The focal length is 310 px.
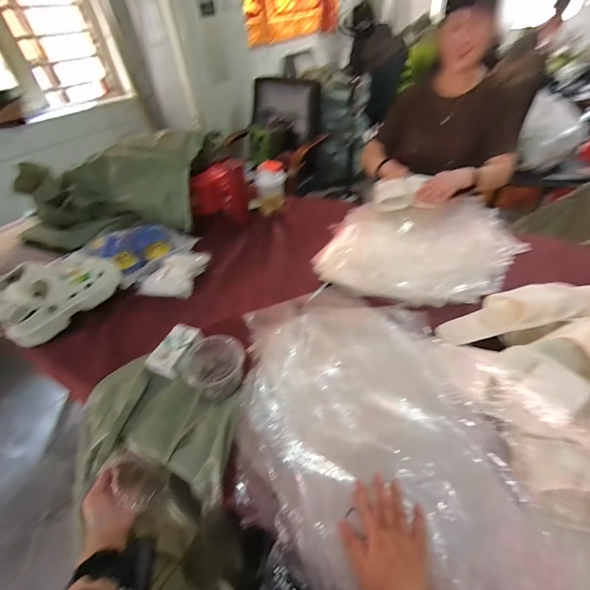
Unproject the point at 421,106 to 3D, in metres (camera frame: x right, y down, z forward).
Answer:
(0.443, -0.659, 1.073)

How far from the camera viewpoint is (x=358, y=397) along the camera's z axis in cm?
56.5

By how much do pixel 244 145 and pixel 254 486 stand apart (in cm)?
181.3

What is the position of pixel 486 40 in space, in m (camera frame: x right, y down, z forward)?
(0.571, -0.761, 0.916)

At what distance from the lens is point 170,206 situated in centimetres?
102.2

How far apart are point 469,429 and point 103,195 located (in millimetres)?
1190

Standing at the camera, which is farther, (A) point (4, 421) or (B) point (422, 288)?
(A) point (4, 421)

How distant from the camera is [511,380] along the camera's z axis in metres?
0.499

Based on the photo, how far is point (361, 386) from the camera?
1.895ft

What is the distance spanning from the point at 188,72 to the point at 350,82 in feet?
3.008

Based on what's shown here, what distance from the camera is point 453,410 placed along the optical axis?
525 millimetres

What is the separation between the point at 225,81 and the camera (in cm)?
172.5

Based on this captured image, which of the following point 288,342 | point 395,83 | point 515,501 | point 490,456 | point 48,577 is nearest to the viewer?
point 515,501

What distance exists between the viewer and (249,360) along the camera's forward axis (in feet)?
2.125

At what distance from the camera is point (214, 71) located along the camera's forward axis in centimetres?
165.4

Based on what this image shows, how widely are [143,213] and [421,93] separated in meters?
1.022

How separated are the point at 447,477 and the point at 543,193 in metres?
2.107

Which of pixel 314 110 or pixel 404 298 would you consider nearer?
pixel 404 298

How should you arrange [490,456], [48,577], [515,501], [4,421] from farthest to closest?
[4,421] > [48,577] > [490,456] > [515,501]

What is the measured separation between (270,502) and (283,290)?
50.9cm

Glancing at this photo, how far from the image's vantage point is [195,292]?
32.54 inches

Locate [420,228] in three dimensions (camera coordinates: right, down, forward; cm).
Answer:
(36.7, -19.4, 89.8)

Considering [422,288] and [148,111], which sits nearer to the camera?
[422,288]
